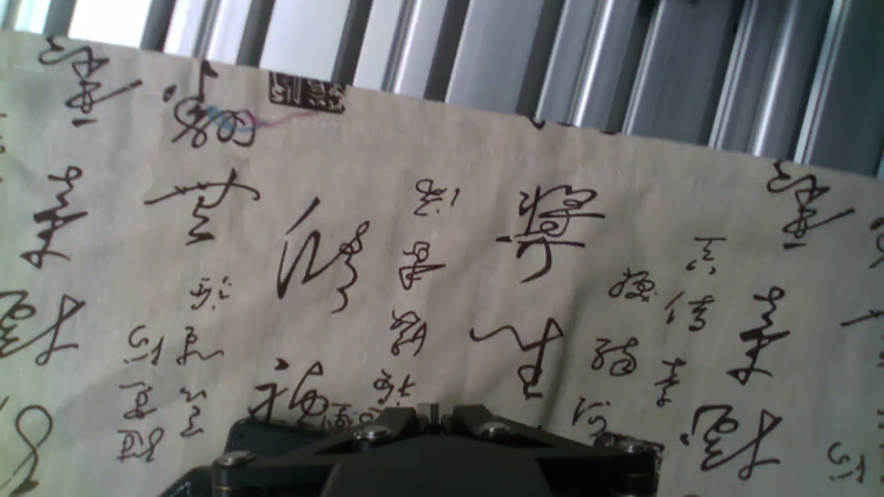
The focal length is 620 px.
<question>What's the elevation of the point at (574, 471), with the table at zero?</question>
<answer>Its height is 0.150 metres.</answer>
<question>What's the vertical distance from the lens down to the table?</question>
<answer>The camera is at 0.266 metres.</answer>
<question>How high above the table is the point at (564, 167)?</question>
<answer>It's 0.000 metres up.</answer>
